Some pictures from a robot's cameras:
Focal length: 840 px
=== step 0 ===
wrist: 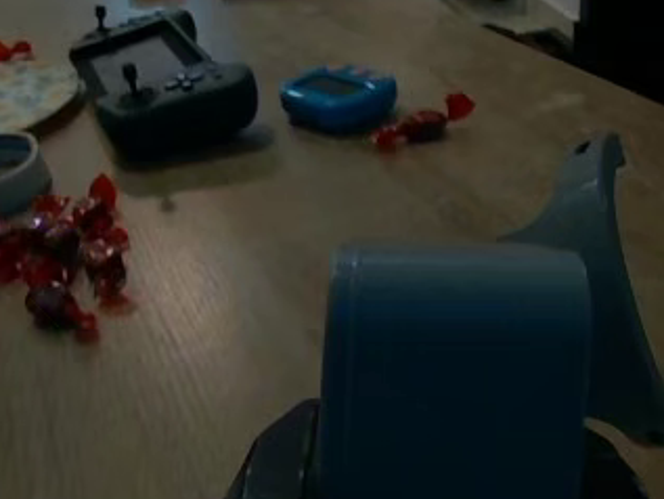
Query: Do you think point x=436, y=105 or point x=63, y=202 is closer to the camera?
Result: point x=63, y=202
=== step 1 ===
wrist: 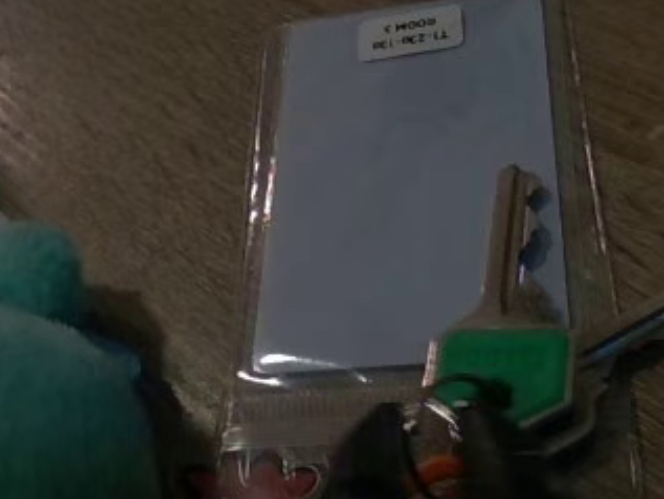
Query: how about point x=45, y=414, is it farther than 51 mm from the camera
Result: yes
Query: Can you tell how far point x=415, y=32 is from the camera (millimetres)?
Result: approximately 177 mm
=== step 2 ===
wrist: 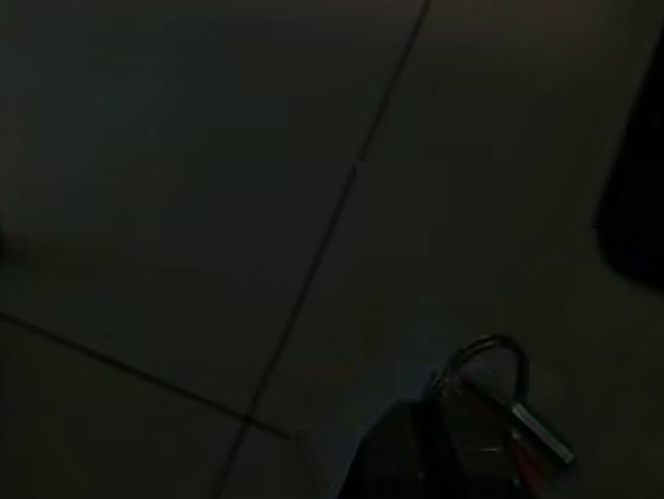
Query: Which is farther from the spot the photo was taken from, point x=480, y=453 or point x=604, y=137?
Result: point x=604, y=137
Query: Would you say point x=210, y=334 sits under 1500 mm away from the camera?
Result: yes
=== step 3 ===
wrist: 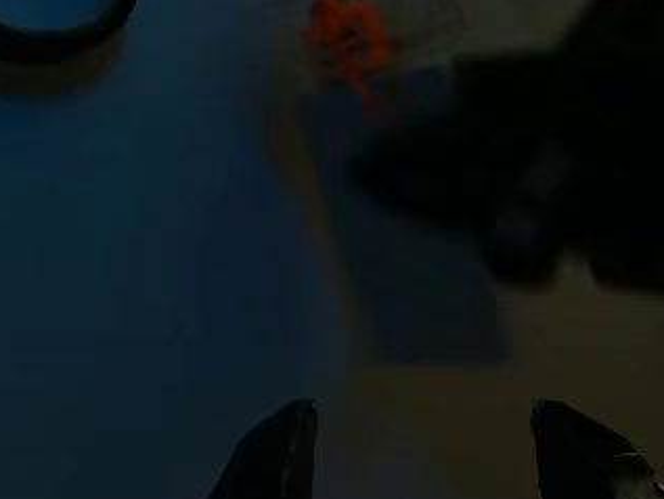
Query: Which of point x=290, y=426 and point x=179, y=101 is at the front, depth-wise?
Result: point x=290, y=426
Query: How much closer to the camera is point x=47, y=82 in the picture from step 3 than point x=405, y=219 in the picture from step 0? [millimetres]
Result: 226 mm
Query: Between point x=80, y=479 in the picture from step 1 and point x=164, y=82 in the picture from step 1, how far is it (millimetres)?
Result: approximately 109 mm
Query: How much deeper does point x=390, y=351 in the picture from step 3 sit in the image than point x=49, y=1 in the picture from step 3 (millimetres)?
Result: approximately 69 mm
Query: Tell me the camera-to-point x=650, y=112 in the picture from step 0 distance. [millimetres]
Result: approximately 494 mm
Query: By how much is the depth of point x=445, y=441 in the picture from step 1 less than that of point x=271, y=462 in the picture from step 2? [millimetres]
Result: 531 mm
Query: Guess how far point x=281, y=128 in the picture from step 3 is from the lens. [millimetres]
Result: approximately 233 mm
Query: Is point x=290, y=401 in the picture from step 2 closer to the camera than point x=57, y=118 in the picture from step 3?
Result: no
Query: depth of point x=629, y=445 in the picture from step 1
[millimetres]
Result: approximately 120 mm
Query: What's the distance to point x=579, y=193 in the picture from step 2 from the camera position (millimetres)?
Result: approximately 708 mm
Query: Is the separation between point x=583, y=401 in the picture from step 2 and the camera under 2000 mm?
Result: yes
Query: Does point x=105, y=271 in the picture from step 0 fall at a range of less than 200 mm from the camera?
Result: no
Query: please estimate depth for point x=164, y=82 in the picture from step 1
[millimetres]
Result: approximately 195 mm
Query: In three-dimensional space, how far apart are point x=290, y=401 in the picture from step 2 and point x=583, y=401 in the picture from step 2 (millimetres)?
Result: approximately 237 mm
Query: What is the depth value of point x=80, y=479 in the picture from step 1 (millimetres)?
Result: approximately 109 mm
